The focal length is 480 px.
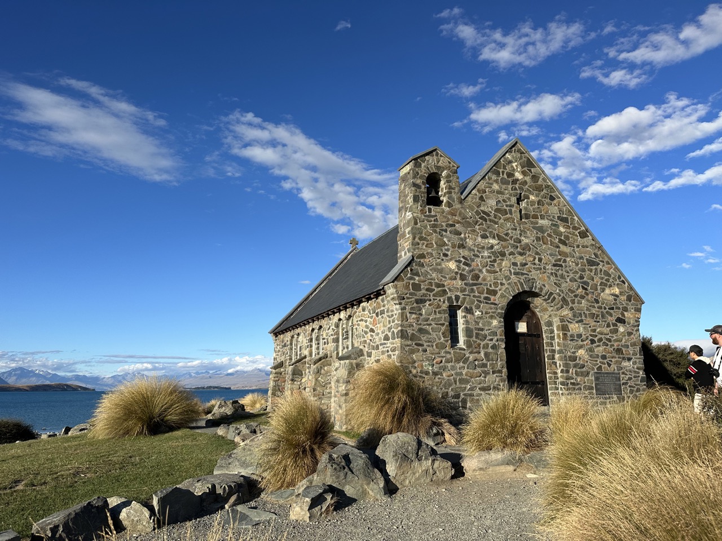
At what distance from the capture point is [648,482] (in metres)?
4.49

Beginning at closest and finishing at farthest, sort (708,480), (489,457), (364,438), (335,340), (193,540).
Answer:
(708,480) → (193,540) → (489,457) → (364,438) → (335,340)

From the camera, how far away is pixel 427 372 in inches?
542

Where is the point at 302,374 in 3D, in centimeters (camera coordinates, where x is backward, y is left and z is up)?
(-2031, 252, -445)

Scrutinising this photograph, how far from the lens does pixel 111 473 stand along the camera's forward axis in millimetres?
9461

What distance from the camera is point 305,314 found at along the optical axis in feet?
75.4

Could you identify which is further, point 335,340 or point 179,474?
point 335,340

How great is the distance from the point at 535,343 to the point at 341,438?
26.8 feet

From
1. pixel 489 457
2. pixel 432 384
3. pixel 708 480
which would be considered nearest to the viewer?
pixel 708 480

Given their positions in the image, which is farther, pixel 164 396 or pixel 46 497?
pixel 164 396

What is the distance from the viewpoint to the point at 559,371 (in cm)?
1580

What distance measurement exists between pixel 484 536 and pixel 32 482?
26.5 feet

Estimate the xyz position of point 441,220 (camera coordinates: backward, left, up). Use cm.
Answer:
(-1505, -256, 158)

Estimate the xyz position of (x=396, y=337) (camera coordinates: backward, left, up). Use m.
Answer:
(-13.73, -1.03, -1.93)

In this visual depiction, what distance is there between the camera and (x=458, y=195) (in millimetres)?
15438

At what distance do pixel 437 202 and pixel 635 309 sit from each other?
28.2 ft

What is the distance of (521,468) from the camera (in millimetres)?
8750

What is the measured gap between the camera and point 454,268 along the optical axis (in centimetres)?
1486

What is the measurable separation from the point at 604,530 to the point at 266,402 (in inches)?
901

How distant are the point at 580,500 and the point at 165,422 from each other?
13494mm

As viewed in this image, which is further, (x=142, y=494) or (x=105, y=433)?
(x=105, y=433)

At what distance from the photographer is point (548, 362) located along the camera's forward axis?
52.5ft

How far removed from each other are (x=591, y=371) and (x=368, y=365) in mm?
7951
